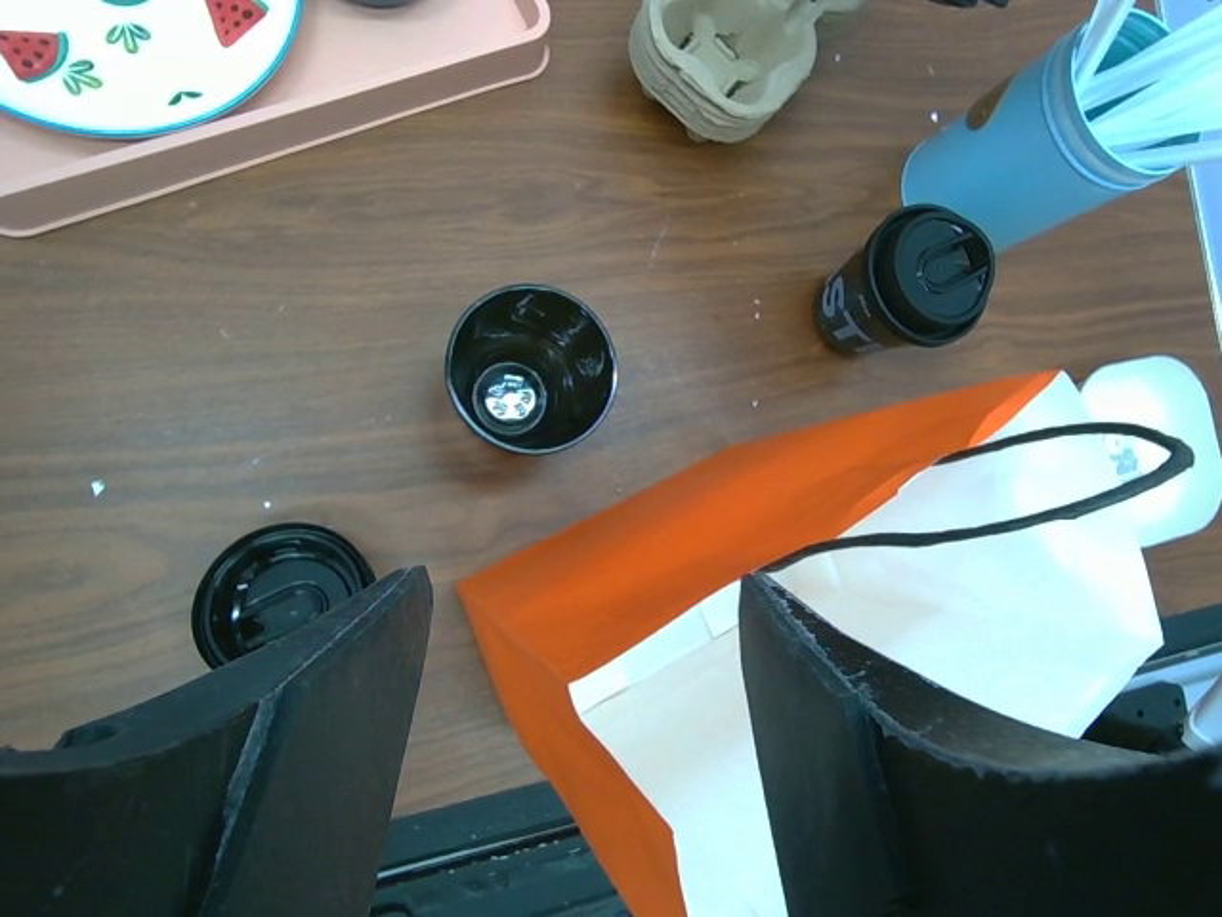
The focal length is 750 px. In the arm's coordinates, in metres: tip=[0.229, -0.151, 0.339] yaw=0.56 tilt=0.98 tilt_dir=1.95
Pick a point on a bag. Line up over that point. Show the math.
Bag: pixel (1020, 606)
Going straight down, the gripper lands at: (465, 564)
Offset right in the picture ≈ 0.188 m
Offset up in the picture ≈ -0.013 m
Picture right, in the arm's axes = (cos(yaw), sin(yaw)) = (cos(0.56), sin(0.56)) = (0.847, 0.531)
Picture up, in the arm's axes = (-sin(yaw), cos(yaw)) = (-0.531, 0.847)
Move = offset right * picture right + offset up * picture up = 0.188 * (0.847, 0.531) + (-0.013) * (-0.531, 0.847) = (0.166, 0.089) m
Target = tip + move = (0.229, -0.151) + (0.166, 0.089) = (0.395, -0.062) m
Distance to move = sqrt(0.166^2 + 0.089^2) = 0.188 m
Lined up already (within 0.02 m)? 0.188 >= 0.02, so no
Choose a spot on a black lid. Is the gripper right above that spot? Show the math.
Black lid: pixel (281, 574)
Going straight down, the gripper lands at: (465, 564)
Offset right in the picture ≈ -0.101 m
Offset up in the picture ≈ -0.005 m
Picture right, in the arm's axes = (cos(yaw), sin(yaw)) = (cos(0.56), sin(0.56)) = (0.847, 0.531)
Picture up, in the arm's axes = (-sin(yaw), cos(yaw)) = (-0.531, 0.847)
Move = offset right * picture right + offset up * picture up = -0.101 * (0.847, 0.531) + (-0.005) * (-0.531, 0.847) = (-0.083, -0.058) m
Target = tip + move = (0.229, -0.151) + (-0.083, -0.058) = (0.146, -0.209) m
Distance to move = sqrt((-0.083)^2 + (-0.058)^2) = 0.101 m
Lined up (within 0.02 m)? 0.101 >= 0.02, so no
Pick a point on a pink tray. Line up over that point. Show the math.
Pink tray: pixel (430, 52)
Going straight down, the gripper lands at: (465, 564)
Offset right in the picture ≈ -0.033 m
Offset up in the picture ≈ 0.322 m
Picture right, in the arm's axes = (cos(yaw), sin(yaw)) = (cos(0.56), sin(0.56)) = (0.847, 0.531)
Picture up, in the arm's axes = (-sin(yaw), cos(yaw)) = (-0.531, 0.847)
Move = offset right * picture right + offset up * picture up = -0.033 * (0.847, 0.531) + 0.322 * (-0.531, 0.847) = (-0.199, 0.255) m
Target = tip + move = (0.229, -0.151) + (-0.199, 0.255) = (0.030, 0.104) m
Distance to move = sqrt((-0.199)^2 + 0.255^2) = 0.323 m
Lined up already (within 0.02 m)? 0.323 >= 0.02, so no
